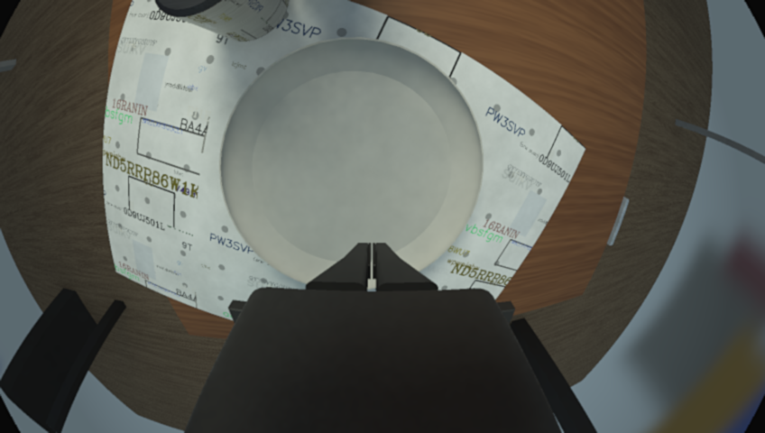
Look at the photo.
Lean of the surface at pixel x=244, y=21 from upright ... 0°
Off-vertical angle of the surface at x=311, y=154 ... 90°
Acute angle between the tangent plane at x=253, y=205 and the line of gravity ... 68°
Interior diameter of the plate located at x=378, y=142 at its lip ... 257 mm
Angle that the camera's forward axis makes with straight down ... 28°
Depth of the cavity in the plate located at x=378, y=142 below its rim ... 18 mm
